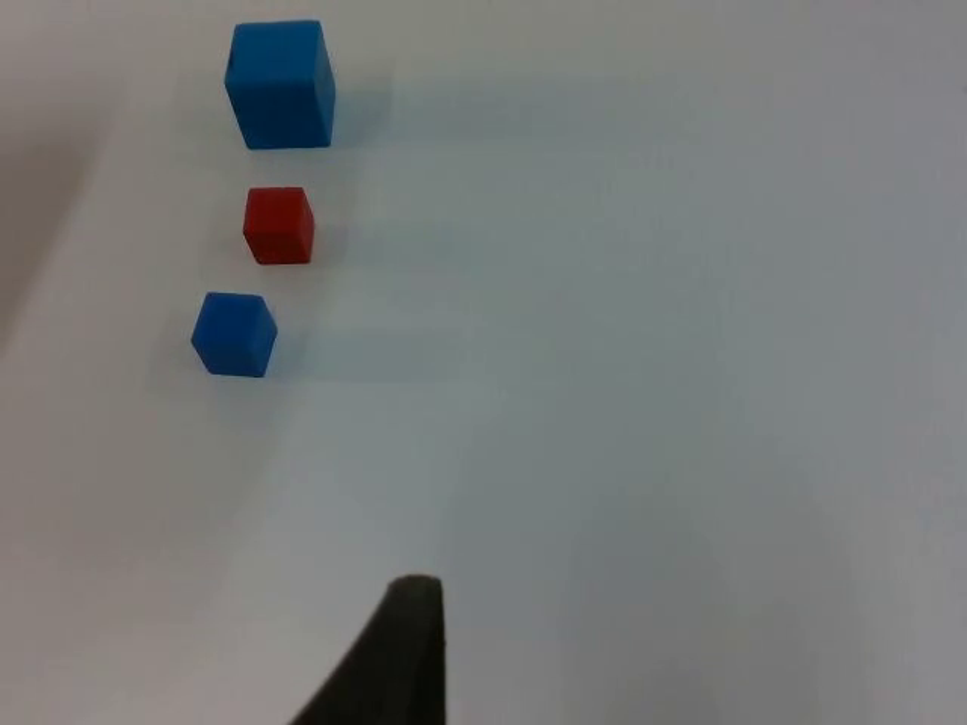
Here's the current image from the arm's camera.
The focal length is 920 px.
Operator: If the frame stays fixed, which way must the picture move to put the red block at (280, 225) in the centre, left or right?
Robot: Right.
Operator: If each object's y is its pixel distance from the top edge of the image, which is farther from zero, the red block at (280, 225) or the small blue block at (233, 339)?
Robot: The small blue block.
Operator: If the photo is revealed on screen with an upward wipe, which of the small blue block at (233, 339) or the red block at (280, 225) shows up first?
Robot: The small blue block.
